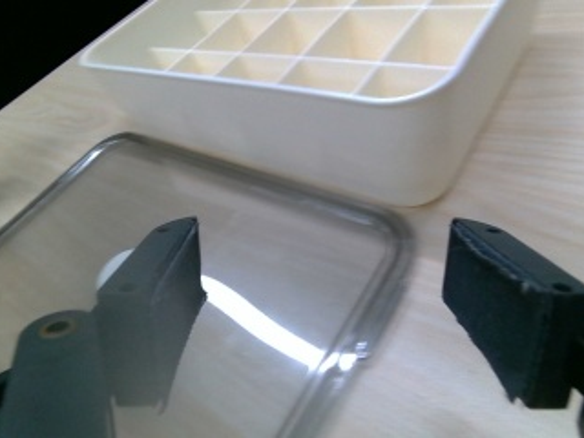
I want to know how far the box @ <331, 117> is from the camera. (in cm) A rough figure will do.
18 cm.

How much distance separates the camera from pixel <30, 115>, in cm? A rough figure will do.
47 cm.

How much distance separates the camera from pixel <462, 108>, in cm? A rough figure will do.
18 cm.

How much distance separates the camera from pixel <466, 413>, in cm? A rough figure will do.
15 cm.

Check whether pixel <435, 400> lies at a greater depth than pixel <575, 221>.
No.

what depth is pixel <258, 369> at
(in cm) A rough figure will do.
18 cm.

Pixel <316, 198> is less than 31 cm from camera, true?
Yes.

